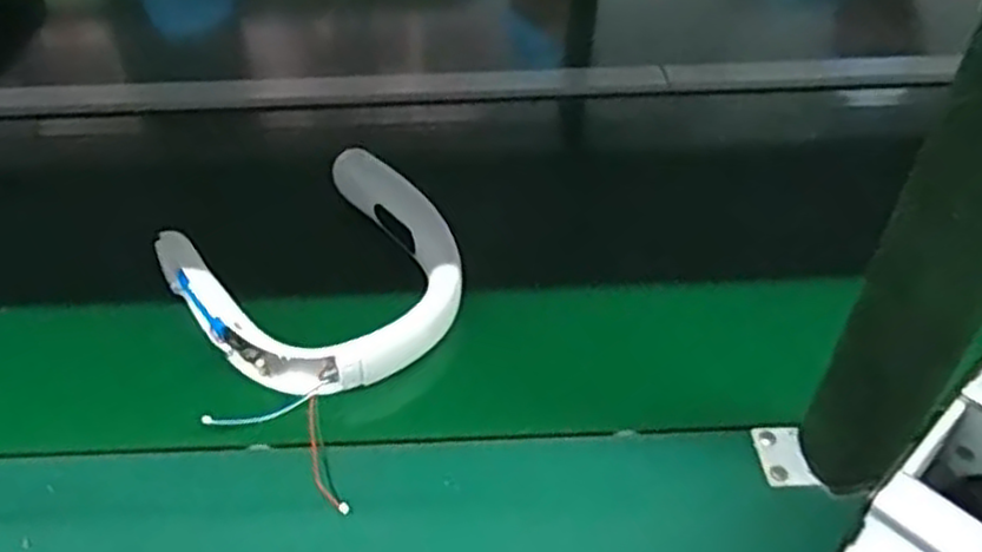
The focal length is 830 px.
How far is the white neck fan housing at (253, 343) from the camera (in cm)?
62.2
